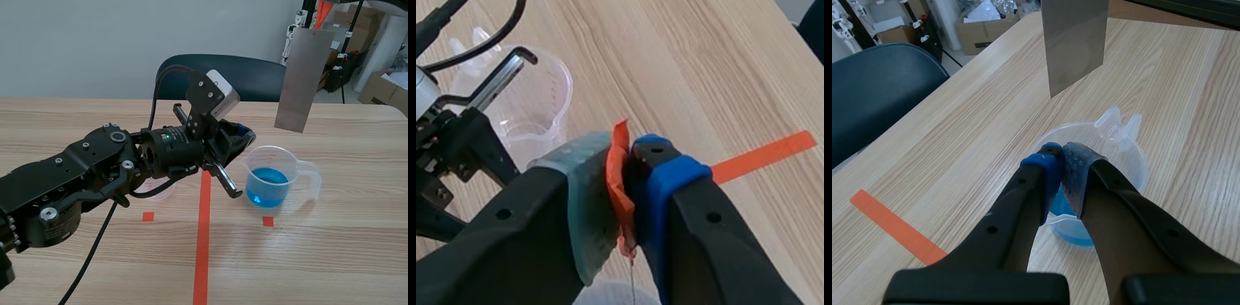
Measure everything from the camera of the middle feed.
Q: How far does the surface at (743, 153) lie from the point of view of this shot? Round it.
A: 20 in
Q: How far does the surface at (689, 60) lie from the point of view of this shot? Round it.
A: 22 in
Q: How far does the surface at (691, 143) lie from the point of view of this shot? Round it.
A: 20 in
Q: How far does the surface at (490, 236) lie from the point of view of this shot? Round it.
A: 3 in
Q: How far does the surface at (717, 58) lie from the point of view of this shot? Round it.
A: 22 in
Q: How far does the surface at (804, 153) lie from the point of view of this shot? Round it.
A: 20 in
